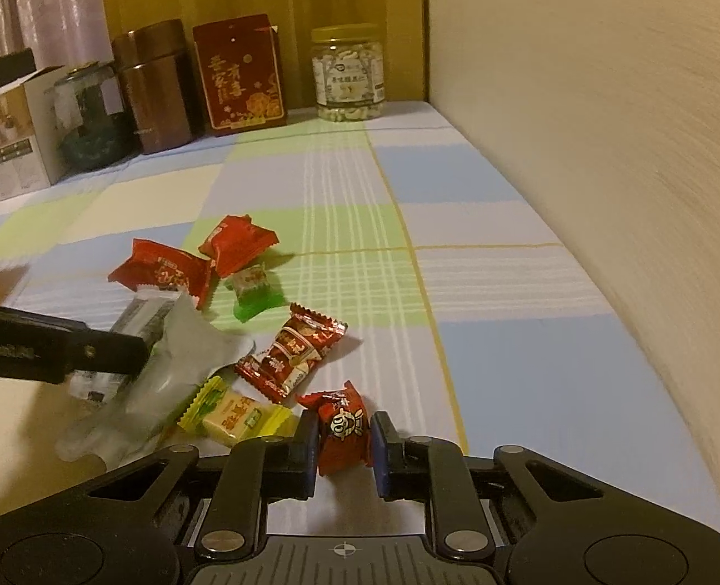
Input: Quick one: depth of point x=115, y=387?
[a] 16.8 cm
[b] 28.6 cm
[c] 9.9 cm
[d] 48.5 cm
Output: [a] 16.8 cm
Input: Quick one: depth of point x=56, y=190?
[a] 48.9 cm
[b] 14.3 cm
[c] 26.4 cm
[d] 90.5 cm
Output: [a] 48.9 cm
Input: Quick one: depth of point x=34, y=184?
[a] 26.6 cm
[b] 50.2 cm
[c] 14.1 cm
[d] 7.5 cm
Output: [b] 50.2 cm
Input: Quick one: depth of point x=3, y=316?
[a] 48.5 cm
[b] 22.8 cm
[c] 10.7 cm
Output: [c] 10.7 cm
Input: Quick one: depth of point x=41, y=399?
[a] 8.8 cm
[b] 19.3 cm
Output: [b] 19.3 cm
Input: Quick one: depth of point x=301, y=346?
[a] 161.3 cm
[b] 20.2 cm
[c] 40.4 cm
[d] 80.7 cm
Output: [b] 20.2 cm
